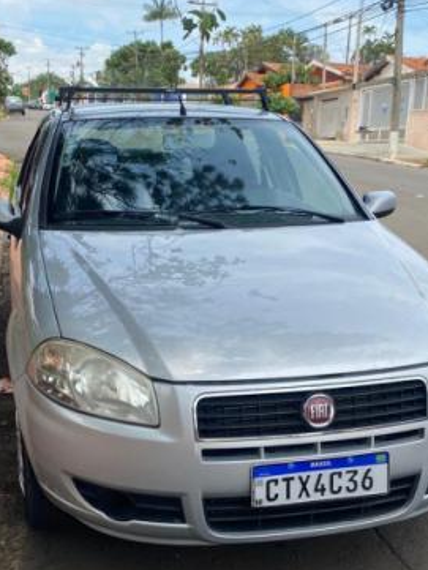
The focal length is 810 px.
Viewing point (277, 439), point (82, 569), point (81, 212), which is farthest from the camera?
point (81, 212)

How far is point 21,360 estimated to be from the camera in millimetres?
2949

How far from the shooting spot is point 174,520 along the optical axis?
2549mm

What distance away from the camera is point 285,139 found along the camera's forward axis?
14.9 ft

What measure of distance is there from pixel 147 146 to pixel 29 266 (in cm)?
117

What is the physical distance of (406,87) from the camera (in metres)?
46.8

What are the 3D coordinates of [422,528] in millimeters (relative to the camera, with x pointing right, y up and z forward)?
(847, -986, 3245)

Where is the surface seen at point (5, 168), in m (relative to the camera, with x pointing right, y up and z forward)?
(-4.31, 2.40, 17.07)

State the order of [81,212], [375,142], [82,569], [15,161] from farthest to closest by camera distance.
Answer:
[375,142] → [15,161] → [81,212] → [82,569]

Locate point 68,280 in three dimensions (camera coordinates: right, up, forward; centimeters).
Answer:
(-55, 2, 306)

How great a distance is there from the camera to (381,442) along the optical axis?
2.59 meters

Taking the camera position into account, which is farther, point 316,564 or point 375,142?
point 375,142

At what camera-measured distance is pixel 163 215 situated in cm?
378

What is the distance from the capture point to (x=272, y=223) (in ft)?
12.5

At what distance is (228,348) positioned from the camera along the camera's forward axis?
2591 mm

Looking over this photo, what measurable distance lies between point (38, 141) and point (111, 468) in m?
2.72

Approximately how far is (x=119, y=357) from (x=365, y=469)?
2.84 ft

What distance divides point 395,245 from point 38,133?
7.80 feet

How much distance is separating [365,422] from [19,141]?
26129mm

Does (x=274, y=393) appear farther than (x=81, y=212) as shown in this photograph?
No

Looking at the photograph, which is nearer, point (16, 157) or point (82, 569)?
point (82, 569)

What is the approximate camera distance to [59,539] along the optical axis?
10.2ft

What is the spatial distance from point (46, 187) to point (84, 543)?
1690 millimetres
